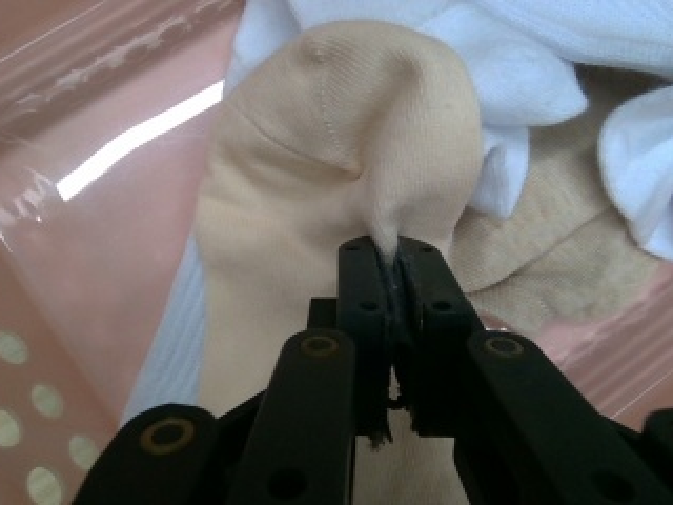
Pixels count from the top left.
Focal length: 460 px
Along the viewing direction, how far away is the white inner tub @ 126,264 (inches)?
not found
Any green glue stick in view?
no
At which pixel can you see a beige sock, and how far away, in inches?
322,198, 3.7 in
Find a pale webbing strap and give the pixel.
no pale webbing strap in this image
